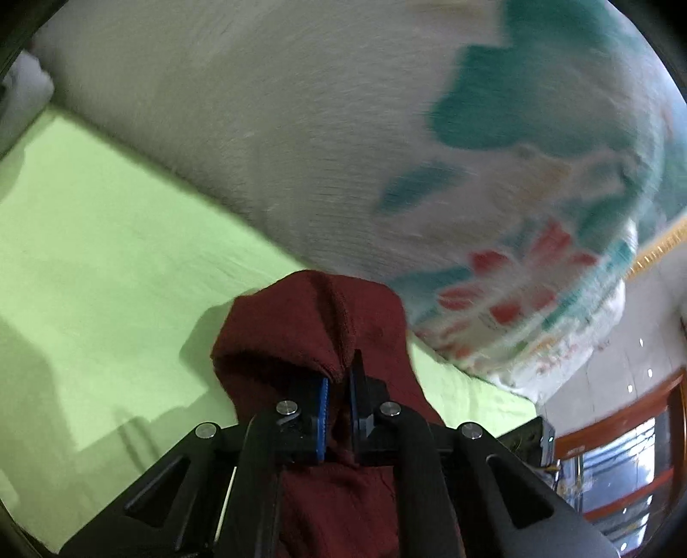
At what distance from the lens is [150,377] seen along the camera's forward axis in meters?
0.097

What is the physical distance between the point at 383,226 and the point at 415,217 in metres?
0.020

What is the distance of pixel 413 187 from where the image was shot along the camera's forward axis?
0.126m

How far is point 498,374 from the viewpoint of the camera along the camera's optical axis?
0.390 m

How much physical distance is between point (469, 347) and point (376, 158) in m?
0.251

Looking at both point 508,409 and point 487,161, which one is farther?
point 508,409

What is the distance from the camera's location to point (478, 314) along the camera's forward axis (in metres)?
0.222

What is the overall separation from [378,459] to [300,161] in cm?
12.6

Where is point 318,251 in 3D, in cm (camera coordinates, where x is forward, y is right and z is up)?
(16.8, -1.3, 2.3)

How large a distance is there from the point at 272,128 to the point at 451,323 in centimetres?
22.4

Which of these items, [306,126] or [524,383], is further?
[524,383]

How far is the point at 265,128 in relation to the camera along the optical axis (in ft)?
0.330

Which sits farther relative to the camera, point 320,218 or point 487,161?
point 320,218

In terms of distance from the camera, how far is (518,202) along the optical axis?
121 millimetres

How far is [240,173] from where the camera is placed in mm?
120

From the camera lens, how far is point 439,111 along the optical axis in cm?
9.0

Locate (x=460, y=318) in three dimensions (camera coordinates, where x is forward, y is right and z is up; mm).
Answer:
(230, 116, -29)
